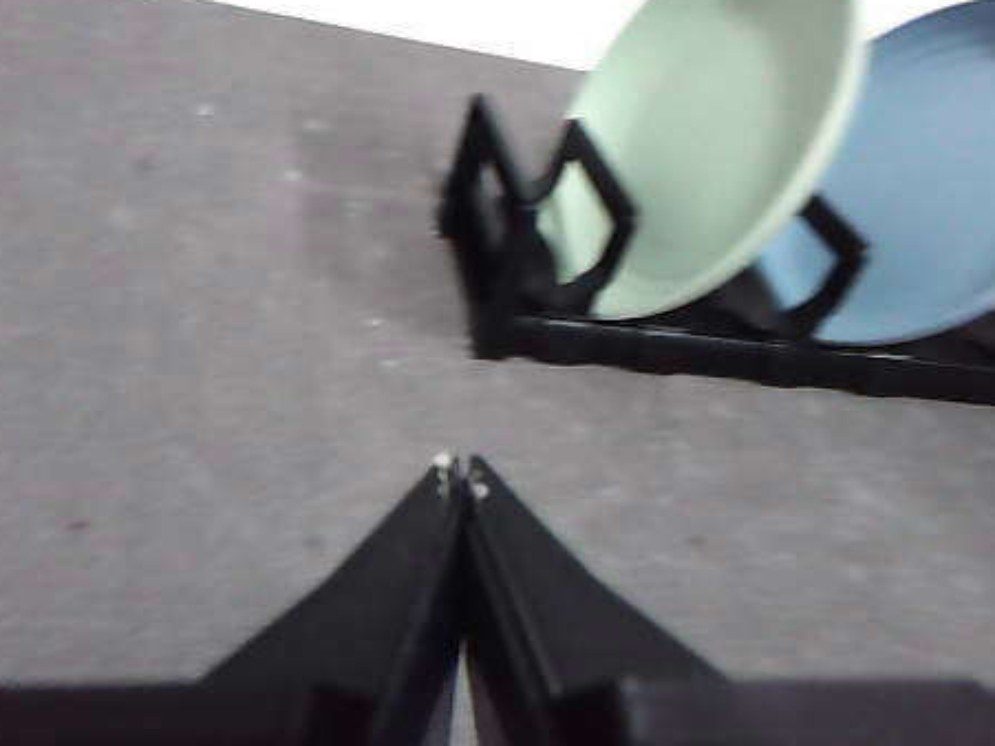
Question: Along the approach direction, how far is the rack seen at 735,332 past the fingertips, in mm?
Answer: 332 mm

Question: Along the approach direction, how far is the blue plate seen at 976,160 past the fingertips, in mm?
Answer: 367 mm

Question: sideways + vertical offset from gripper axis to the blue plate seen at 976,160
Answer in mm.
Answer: 252 mm to the right, then 41 mm down

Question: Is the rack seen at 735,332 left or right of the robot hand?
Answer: right

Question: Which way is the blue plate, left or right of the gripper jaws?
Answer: right

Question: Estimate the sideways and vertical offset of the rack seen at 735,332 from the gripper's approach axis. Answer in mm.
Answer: 134 mm to the right, then 118 mm down

